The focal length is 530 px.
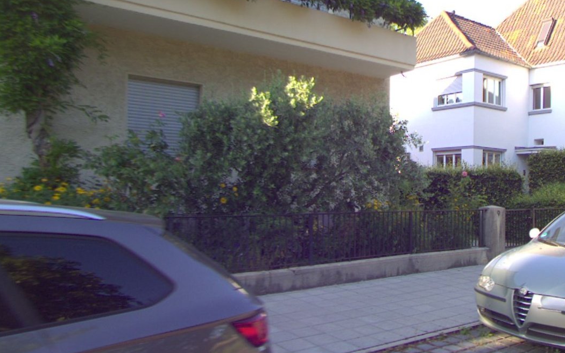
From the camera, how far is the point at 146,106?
9622 mm

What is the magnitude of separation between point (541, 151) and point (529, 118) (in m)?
3.24

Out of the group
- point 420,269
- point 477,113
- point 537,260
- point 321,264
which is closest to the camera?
point 537,260

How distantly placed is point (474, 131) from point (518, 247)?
16.5 metres

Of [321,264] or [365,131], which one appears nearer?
[321,264]

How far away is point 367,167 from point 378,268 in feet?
5.39

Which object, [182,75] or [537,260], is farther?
[182,75]

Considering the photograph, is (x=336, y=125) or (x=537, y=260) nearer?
(x=537, y=260)

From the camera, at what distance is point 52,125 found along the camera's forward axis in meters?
8.78

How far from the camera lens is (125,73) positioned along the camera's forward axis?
30.6 ft

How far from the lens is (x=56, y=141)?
7.98 metres

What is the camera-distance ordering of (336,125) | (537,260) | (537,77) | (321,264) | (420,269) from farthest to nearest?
1. (537,77)
2. (336,125)
3. (420,269)
4. (321,264)
5. (537,260)

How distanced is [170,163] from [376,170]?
331 cm

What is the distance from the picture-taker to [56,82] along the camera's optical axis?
8.01 metres

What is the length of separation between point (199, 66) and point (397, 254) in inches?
188

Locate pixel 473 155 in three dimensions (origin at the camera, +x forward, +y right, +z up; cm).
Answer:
(2109, 786, 86)

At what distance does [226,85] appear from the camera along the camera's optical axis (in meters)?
10.2

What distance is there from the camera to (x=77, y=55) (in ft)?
25.6

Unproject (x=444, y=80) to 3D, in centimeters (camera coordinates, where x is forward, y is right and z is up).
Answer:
(2273, 708, 406)

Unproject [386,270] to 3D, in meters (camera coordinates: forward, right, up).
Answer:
(8.39, 1.68, -1.45)

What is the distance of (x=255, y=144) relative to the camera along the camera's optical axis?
7814 mm

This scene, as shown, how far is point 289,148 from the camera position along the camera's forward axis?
762cm

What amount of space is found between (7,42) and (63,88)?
4.33 ft
